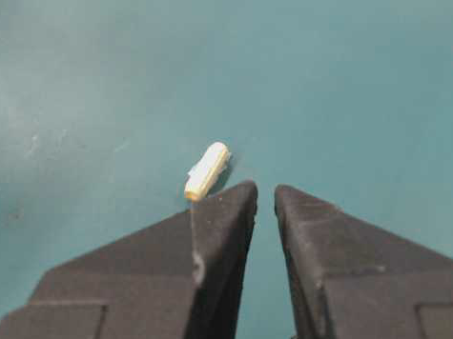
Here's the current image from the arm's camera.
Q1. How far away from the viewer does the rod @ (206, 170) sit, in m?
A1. I'd estimate 0.234 metres.

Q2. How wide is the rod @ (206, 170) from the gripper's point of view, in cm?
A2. roughly 1.3 centimetres

